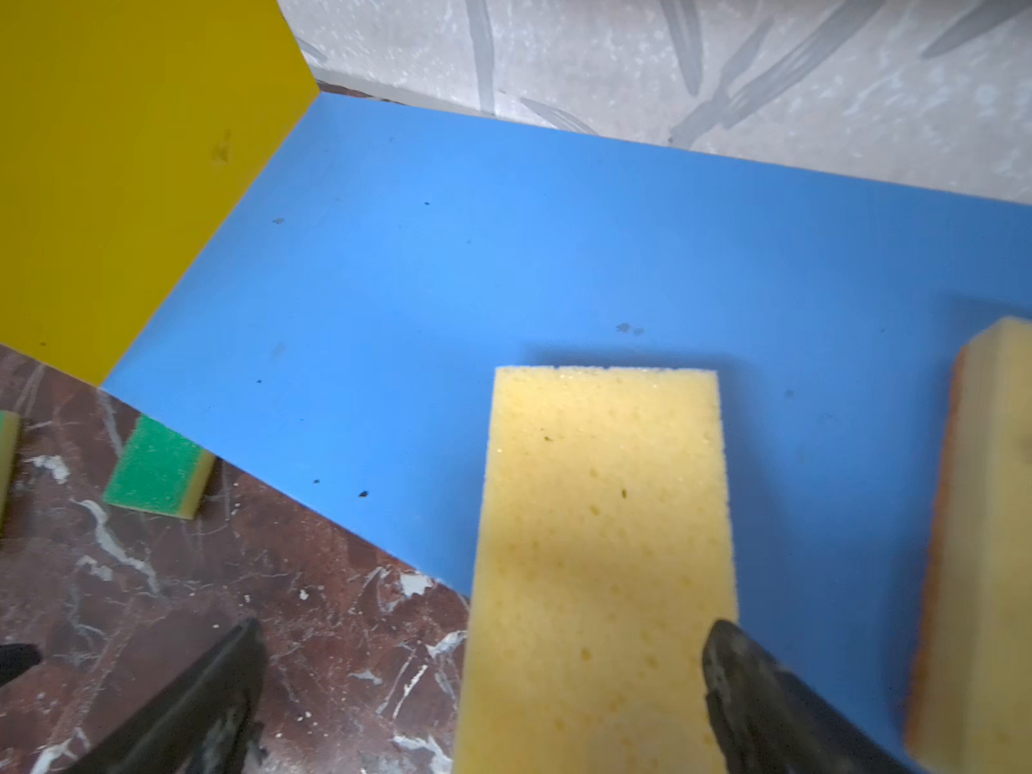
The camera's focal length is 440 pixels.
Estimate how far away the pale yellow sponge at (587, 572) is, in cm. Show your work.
Real size ~ 6.8 cm
Opposite edges: (475, 564), (735, 583)
Size in the image = sqrt((735 - 475)**2 + (583 - 564)**2) = 261 px
Depth = focal length * real size / size in the image = 440 * 6.8 / 261 = 11.5 cm
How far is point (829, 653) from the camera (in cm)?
12.1
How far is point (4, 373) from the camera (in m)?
0.434
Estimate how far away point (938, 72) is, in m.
0.271
